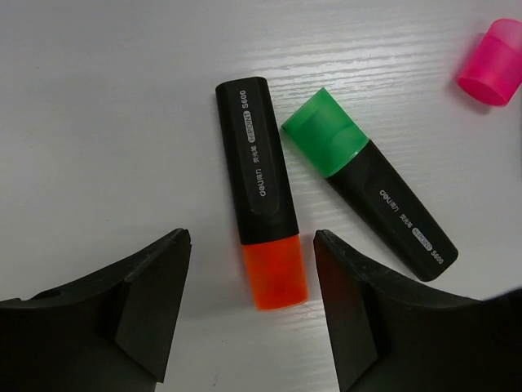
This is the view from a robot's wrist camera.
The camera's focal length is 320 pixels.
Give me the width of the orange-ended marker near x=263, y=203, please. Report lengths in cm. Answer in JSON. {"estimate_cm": 2.6}
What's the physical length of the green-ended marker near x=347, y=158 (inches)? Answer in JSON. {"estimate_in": 4.1}
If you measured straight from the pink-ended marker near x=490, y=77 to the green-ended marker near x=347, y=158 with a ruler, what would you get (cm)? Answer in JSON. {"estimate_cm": 7.6}
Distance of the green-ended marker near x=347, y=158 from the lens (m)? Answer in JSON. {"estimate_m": 0.140}
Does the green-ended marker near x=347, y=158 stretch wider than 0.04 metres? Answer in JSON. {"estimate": false}
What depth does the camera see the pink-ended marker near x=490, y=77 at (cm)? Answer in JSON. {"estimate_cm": 14.3}
